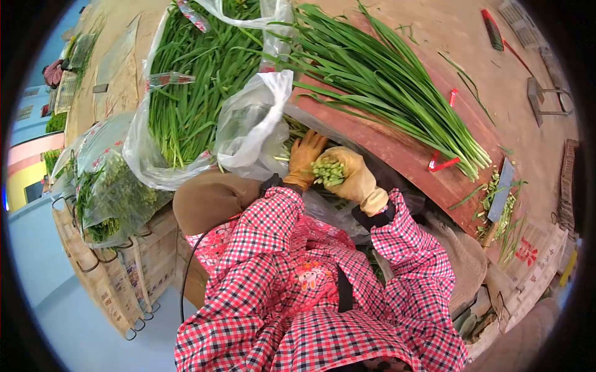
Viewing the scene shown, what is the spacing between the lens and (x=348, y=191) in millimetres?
349

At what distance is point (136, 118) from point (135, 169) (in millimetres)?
138

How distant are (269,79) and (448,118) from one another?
309 mm

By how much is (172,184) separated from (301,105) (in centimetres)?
40.0

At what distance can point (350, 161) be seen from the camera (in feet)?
1.072

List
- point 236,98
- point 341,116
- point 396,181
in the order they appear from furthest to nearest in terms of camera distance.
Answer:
point 396,181 → point 341,116 → point 236,98

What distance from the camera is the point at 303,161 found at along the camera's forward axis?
505 millimetres

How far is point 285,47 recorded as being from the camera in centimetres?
33.2

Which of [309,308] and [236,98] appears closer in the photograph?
[236,98]

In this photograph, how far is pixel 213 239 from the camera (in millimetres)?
316

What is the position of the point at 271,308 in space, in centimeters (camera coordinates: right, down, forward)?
(-5.2, 24.4, 33.8)

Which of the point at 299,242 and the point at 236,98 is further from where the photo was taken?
the point at 299,242

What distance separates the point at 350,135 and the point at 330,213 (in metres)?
0.316

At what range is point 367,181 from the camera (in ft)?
1.125

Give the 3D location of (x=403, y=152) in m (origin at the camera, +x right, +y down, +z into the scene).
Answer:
(0.207, -0.074, 0.323)

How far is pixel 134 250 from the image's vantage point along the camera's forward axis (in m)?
0.539

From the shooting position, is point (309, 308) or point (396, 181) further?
point (396, 181)

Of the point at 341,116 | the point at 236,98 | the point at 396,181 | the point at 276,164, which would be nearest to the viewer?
the point at 236,98

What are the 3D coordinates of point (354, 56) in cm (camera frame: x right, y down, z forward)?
(10.5, -24.8, 27.6)

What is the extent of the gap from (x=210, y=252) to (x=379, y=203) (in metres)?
0.334

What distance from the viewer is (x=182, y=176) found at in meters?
0.451

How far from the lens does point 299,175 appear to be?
1.591 feet

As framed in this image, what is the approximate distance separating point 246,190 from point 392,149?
31.6cm
